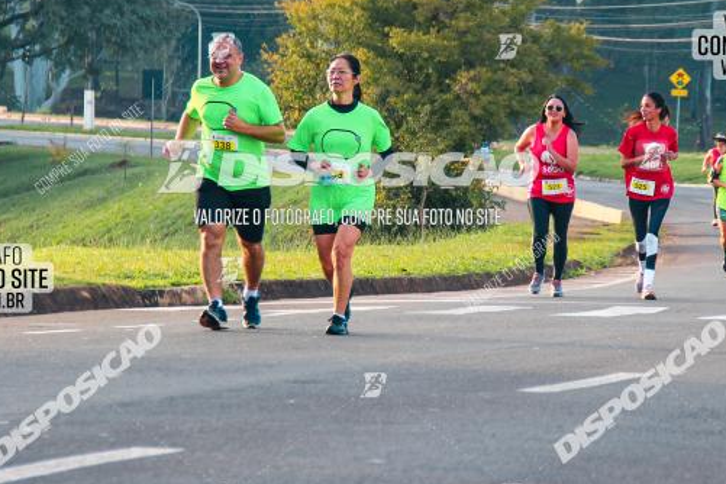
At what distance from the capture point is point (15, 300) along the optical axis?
606 inches

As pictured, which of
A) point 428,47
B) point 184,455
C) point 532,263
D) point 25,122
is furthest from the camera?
point 25,122

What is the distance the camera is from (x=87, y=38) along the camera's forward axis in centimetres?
5104

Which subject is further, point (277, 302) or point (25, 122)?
point (25, 122)

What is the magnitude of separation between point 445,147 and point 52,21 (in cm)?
2120

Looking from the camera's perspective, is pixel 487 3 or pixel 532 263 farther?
pixel 487 3

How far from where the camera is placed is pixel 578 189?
4991 centimetres

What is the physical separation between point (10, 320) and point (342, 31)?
18.1 metres

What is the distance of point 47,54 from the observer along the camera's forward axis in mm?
53170

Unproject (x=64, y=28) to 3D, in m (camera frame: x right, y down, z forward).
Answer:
(-8.20, -5.87, 50.28)

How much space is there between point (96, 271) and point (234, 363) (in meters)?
6.96

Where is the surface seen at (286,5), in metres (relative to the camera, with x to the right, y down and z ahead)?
(-1.39, -4.28, 33.09)

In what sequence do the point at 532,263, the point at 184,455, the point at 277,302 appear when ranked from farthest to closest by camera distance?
the point at 532,263
the point at 277,302
the point at 184,455

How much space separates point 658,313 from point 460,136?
15.5 meters

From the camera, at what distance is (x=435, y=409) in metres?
9.13

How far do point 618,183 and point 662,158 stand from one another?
38852 millimetres

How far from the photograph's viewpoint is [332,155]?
44.4 feet

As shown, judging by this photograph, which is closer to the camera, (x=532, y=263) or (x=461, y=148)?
(x=532, y=263)

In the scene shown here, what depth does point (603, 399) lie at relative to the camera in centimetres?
967

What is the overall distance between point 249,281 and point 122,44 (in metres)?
37.6

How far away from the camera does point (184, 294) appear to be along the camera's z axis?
17.1m

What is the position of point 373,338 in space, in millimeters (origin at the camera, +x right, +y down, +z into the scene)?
(72, 685, 13069)

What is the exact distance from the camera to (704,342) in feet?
43.2
